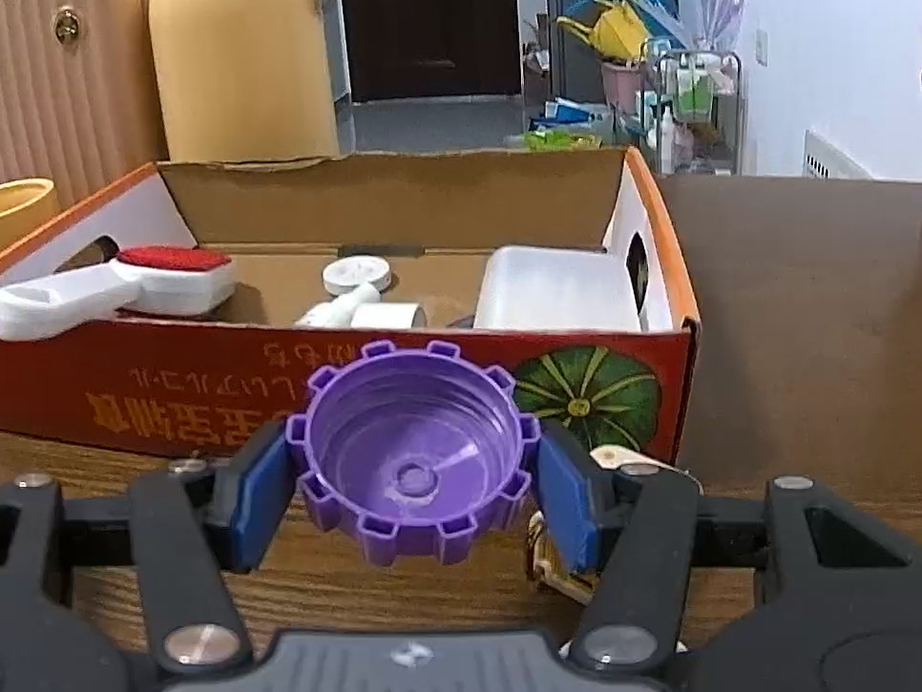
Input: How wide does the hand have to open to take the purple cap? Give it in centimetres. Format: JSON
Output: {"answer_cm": 4.6}
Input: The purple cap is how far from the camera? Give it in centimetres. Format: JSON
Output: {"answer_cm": 14.4}
